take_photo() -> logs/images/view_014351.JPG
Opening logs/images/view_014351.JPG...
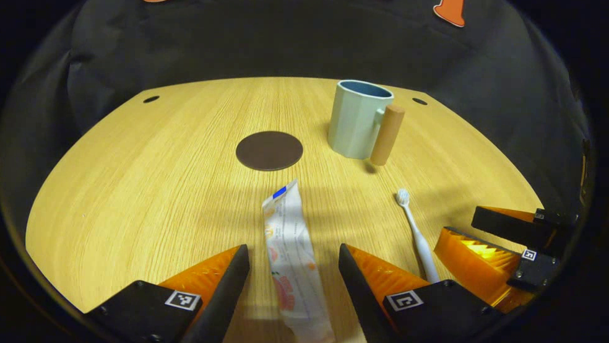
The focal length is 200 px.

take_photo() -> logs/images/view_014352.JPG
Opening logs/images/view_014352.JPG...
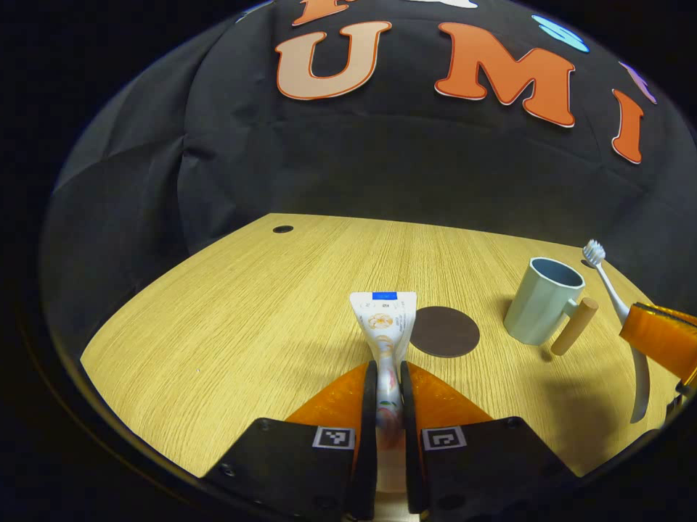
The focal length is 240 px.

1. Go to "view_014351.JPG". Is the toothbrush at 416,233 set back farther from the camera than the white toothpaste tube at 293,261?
Yes
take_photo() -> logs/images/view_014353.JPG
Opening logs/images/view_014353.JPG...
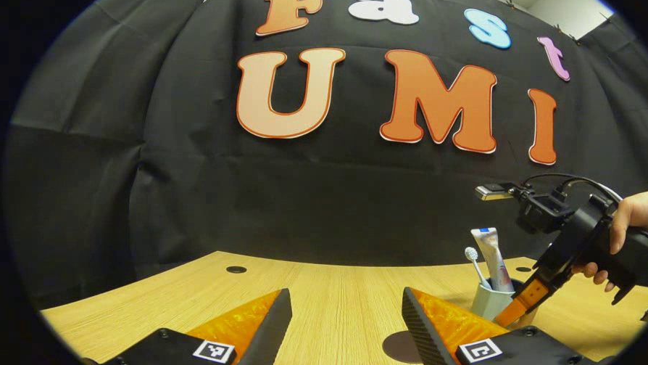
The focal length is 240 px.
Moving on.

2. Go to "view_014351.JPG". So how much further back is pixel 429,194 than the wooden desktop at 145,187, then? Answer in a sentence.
Pixel 429,194 is farther by 3.8 cm.
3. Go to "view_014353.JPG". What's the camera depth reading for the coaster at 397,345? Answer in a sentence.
It's about 26.8 cm away.
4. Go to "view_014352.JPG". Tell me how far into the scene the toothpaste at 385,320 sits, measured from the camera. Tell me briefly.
14.4 cm, roughly.
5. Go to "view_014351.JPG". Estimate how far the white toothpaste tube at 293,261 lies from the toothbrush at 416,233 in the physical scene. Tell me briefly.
13.6 cm or so.
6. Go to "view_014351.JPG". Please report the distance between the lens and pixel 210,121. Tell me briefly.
Close to 31.9 cm.
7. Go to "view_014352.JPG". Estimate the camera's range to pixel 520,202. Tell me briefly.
Somewhere near 44.7 cm.
